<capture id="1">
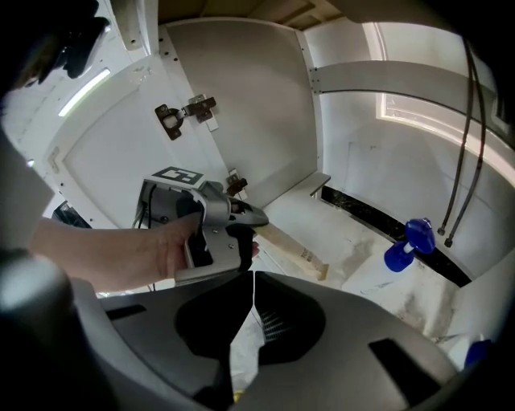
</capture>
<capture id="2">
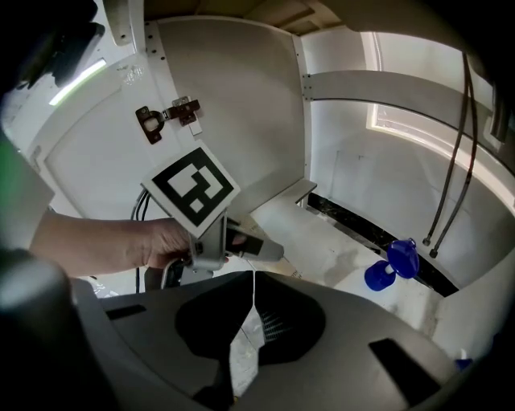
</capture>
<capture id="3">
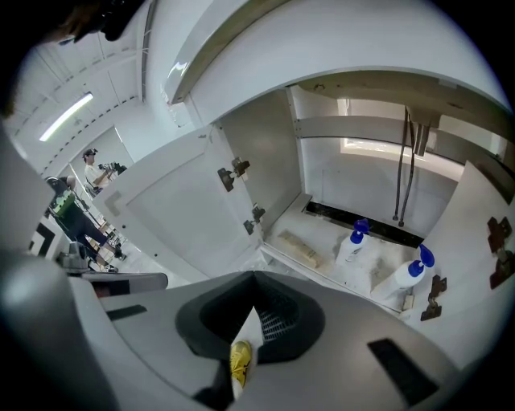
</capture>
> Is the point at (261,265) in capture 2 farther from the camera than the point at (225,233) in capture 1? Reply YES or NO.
YES
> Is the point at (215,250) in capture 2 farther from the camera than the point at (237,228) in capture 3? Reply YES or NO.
NO
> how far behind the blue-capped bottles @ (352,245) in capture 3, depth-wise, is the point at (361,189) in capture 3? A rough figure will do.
23 cm
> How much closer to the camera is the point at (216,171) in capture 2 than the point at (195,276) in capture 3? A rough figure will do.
21 cm
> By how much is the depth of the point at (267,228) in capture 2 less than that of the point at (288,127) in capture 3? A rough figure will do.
12 cm
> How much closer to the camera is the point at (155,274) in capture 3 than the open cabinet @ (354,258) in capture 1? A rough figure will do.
10 cm
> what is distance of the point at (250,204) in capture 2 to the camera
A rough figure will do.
37 cm
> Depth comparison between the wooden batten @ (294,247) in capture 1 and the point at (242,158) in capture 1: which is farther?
The point at (242,158) in capture 1
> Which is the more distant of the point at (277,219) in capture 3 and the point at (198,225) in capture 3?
The point at (277,219) in capture 3
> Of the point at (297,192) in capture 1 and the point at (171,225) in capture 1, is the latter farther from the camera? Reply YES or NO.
NO
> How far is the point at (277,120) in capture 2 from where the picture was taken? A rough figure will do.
29 cm
